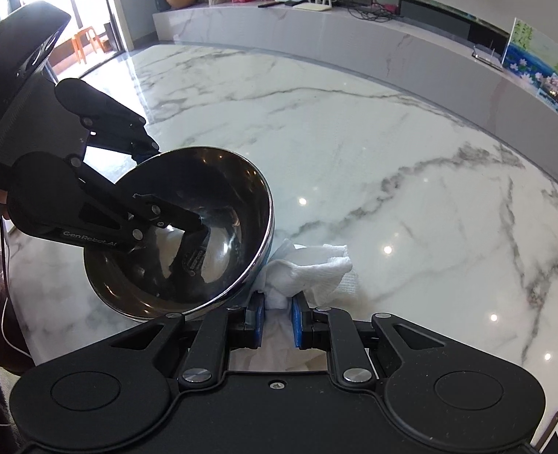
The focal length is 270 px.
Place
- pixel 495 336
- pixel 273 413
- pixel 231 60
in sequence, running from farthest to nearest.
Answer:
1. pixel 231 60
2. pixel 495 336
3. pixel 273 413

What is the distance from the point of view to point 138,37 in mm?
1901

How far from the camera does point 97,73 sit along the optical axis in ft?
5.718

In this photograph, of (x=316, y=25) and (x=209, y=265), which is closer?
(x=209, y=265)

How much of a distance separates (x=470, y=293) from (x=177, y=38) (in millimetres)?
2561

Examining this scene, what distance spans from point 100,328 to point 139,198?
0.126m

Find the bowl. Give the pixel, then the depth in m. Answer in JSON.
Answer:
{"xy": [192, 233], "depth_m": 0.190}

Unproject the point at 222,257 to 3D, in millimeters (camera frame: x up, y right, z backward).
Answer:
(-21, -39, -187)

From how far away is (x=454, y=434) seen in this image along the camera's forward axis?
1.24 inches

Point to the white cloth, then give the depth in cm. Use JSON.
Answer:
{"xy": [309, 274], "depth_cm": 12.8}

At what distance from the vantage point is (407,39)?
929 millimetres

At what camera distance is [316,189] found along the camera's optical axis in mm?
259

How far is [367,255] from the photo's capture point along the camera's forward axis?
0.712 feet

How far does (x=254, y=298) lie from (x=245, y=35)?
6.093 ft

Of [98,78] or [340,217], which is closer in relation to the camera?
[340,217]

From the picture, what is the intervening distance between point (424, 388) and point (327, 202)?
0.211 meters

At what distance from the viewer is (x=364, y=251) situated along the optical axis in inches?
8.65

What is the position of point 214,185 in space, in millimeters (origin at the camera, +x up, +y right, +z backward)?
(30, -45, -189)

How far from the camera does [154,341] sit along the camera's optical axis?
0.221ft
